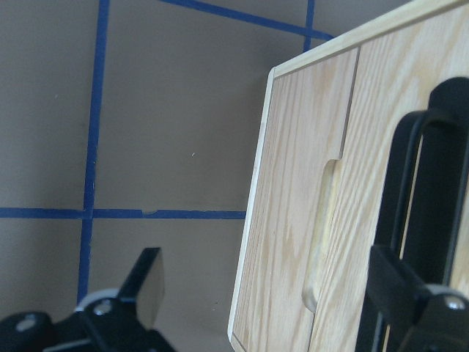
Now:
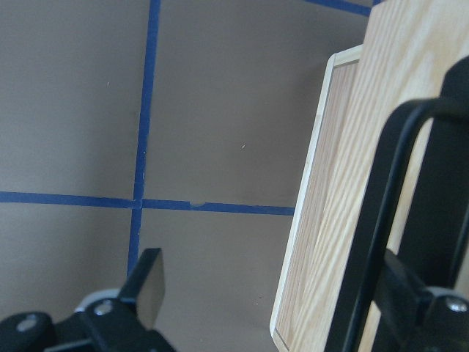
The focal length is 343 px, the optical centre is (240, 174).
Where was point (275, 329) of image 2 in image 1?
[233, 333]
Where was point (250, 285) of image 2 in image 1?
[206, 291]
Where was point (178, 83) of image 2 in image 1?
[126, 95]
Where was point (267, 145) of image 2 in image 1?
[215, 152]
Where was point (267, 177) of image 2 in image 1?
[217, 183]
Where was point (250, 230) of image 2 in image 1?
[204, 235]
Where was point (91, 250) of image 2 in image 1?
[40, 263]
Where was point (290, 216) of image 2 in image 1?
[242, 219]
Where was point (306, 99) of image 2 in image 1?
[250, 108]
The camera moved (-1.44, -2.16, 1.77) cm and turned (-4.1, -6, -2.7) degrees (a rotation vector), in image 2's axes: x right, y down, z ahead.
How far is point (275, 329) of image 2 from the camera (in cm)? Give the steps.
Same point in image 1: (233, 333)
Lens distortion: small
Without the rotation = (233, 333) rotated by (4.1, 6, 2.7) degrees = (262, 305)
Shift in y = 305 - 329 = -24 px
Pixels from centre = 305 - 174 = 131 px
Depth = (focal length * move down - pixels from centre * move ahead) / shift = (343 * (-2.16) - 131 * 1.77) / (-24) = (-740.88 - 231.87) / (-24) = -972.75 / (-24) = 40.5 cm
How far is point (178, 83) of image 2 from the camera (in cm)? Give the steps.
Same point in image 1: (126, 95)
Lens distortion: small
Without the rotation = (126, 95) rotated by (4.1, 6, 2.7) degrees = (167, 67)
Shift in y = 67 - 83 = -16 px
Pixels from centre = 67 - 174 = -107 px
Depth = (focal length * move down - pixels from centre * move ahead) / shift = (343 * (-2.16) - (-107) * 1.77) / (-16) = (-740.88 - (-189.39)) / (-16) = -551.49 / (-16) = 34.5 cm
